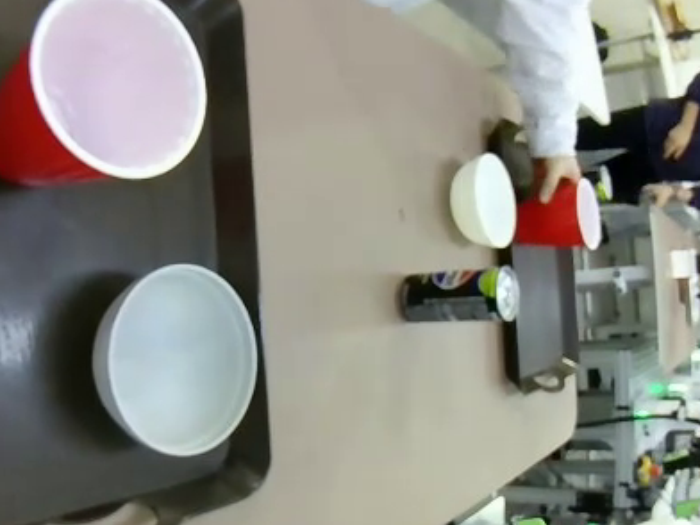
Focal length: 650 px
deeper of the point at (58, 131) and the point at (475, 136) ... the point at (475, 136)
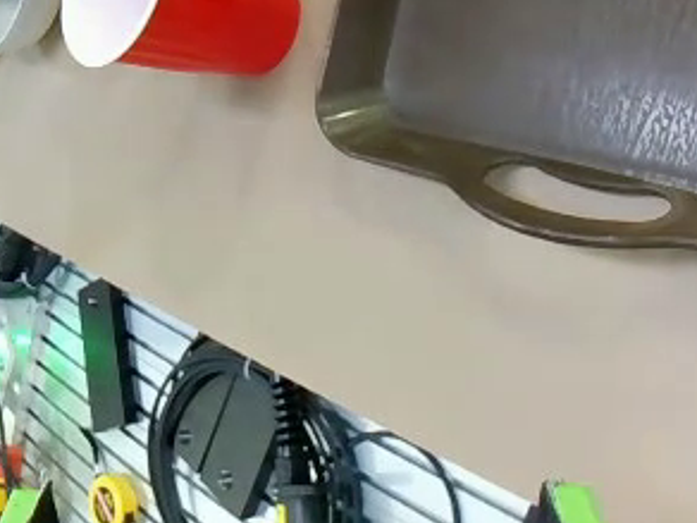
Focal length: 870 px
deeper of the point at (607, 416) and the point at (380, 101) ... the point at (380, 101)
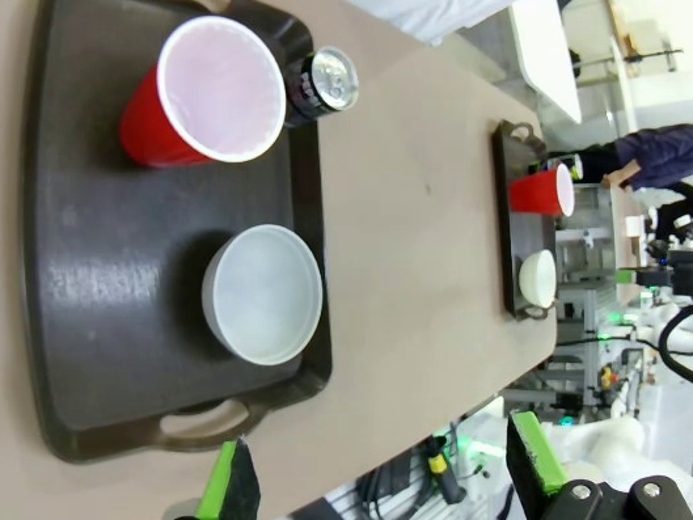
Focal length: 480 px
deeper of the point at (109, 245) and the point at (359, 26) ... the point at (359, 26)
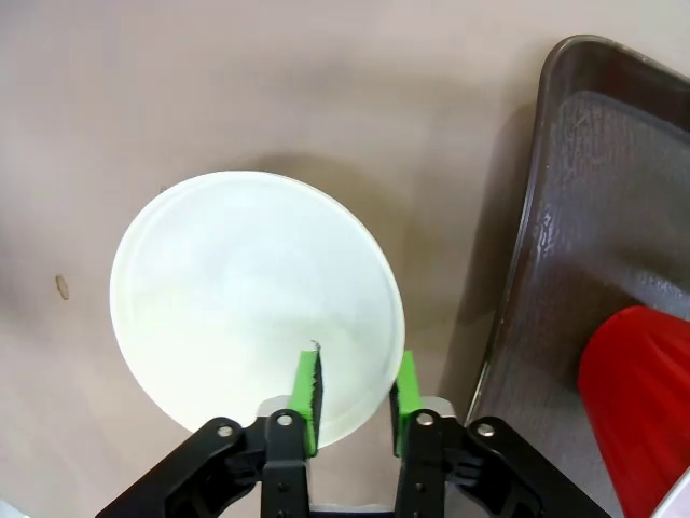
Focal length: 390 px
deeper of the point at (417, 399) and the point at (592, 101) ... the point at (592, 101)
